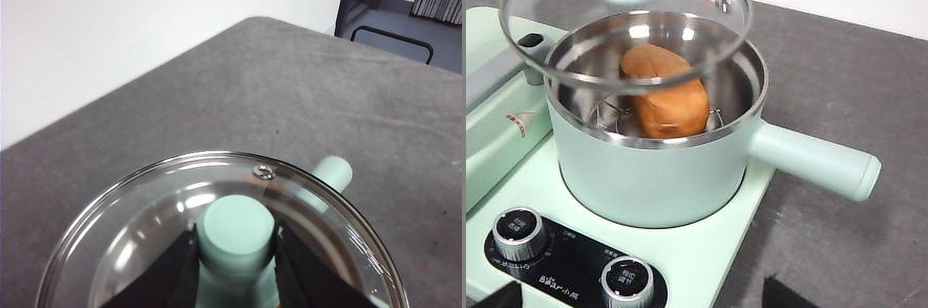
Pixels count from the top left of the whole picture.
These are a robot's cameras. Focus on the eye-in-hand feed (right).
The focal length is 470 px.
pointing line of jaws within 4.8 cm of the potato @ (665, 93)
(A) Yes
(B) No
A
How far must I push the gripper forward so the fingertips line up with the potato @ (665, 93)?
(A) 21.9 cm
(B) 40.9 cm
A
